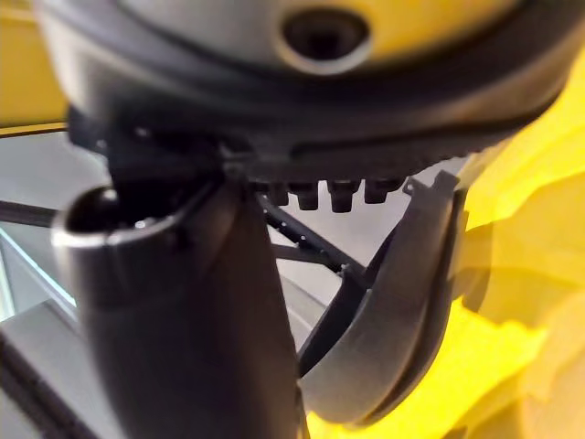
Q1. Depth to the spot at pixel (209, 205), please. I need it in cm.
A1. Approximately 5.3 cm.

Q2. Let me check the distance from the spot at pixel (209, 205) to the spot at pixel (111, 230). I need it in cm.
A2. Approximately 1.8 cm.

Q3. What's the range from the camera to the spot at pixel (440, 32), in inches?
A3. Approximately 1.8 in.

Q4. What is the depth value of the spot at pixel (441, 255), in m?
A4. Approximately 0.134 m.

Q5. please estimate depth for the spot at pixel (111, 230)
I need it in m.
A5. Approximately 0.050 m.

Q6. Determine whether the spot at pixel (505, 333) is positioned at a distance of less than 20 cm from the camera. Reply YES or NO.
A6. YES.

